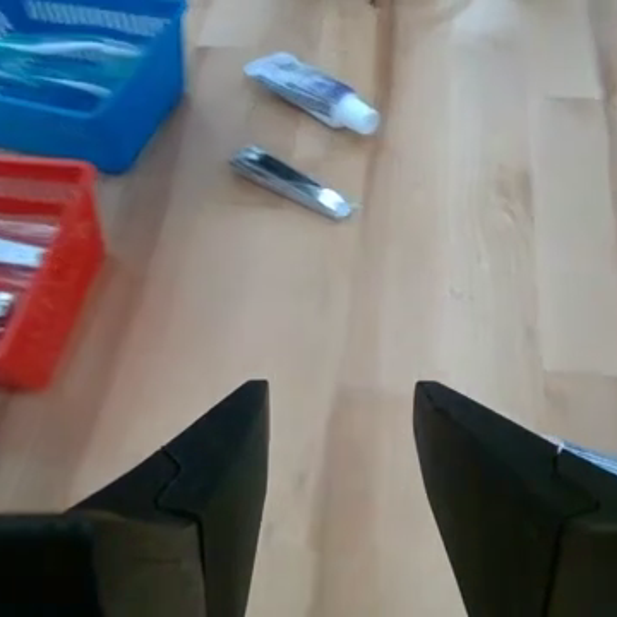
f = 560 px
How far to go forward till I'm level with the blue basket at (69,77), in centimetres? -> approx. 30.0 centimetres
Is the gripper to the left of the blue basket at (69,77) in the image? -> no
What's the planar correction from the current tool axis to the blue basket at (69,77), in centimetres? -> left 16.1 centimetres / up 7.8 centimetres
